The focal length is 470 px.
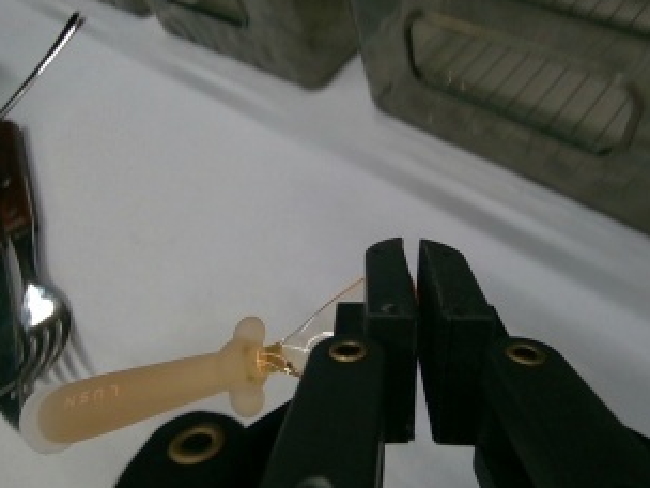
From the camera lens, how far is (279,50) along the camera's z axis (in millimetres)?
236

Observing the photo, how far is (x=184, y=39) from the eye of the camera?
0.313 meters

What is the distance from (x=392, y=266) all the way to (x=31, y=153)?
0.289 metres

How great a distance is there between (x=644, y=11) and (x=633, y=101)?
23 mm

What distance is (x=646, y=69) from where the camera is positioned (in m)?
0.114

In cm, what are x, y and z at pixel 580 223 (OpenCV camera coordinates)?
(9.6, -0.8, 16.6)

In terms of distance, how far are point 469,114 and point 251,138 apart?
0.115 m

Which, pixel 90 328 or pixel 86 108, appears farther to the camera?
pixel 86 108

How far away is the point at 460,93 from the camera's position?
0.571 feet

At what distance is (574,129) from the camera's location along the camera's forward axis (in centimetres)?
14.6

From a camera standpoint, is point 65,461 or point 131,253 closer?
point 65,461

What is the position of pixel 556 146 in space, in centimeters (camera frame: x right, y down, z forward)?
(8.2, -3.4, 15.7)

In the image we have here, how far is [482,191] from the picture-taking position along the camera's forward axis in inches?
7.36

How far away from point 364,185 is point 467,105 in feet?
0.182

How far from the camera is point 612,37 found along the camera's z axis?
0.115 metres

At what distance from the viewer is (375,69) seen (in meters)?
0.203

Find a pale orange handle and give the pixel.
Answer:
(140, 390)
